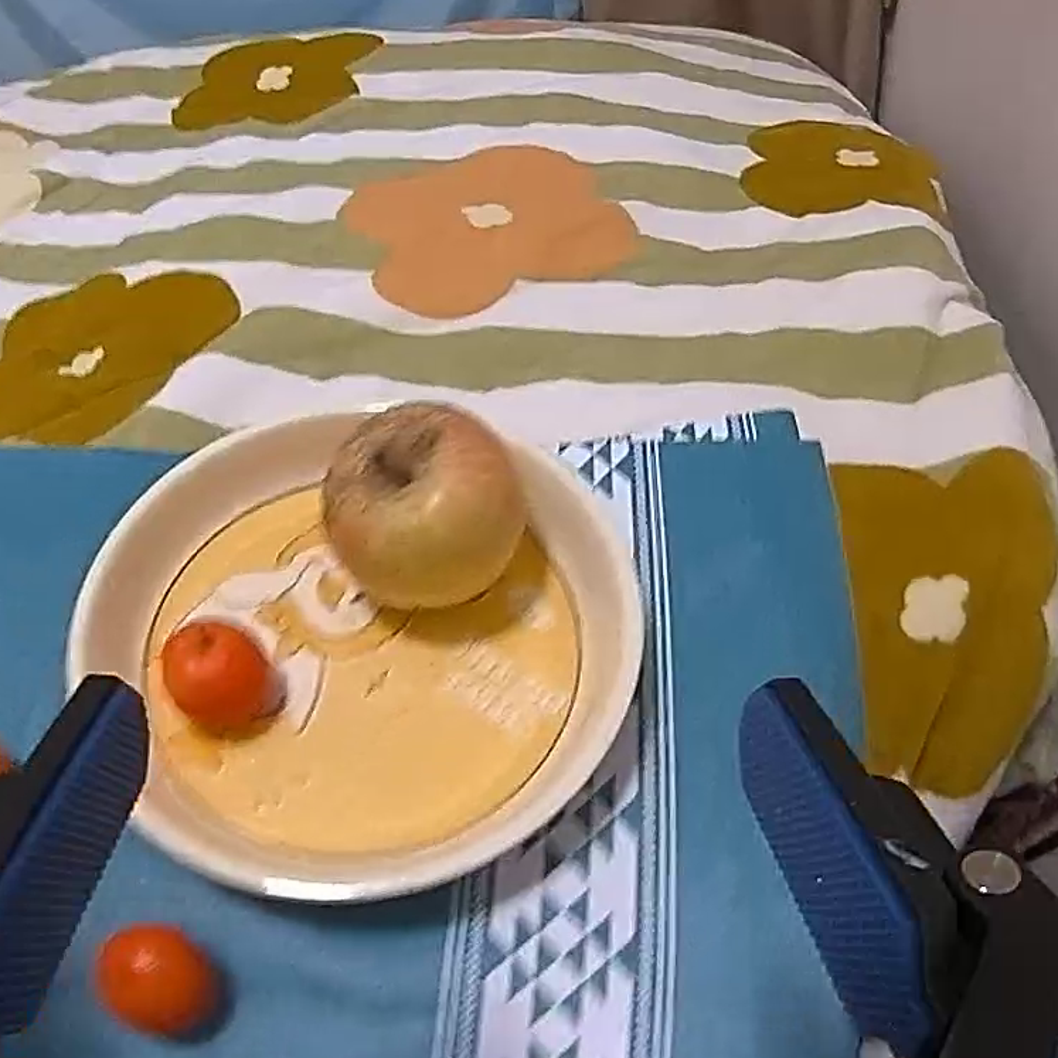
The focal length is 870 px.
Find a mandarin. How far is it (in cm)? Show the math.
Position in the image: (215, 672)
Opposite edges: (179, 627), (260, 724)
Size in the image = √((260 - 179)² + (724 - 627)²) = 126 px
Physical size ≈ 4.3 cm
Depth = focal length × physical size / size in the image = 870 × 4.3 / 126 = 29.7 cm
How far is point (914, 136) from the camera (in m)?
1.106
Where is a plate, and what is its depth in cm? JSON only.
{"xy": [611, 626], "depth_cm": 28.4}
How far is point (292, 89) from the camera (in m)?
1.052
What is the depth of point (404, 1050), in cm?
21.7
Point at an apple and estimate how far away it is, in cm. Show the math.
Position in the image: (422, 503)
Opposite edges: (392, 407), (456, 607)
Size in the image = √((456 - 392)² + (607 - 407)²) = 210 px
Physical size ≈ 7.2 cm
Depth = focal length × physical size / size in the image = 870 × 7.2 / 210 = 29.8 cm
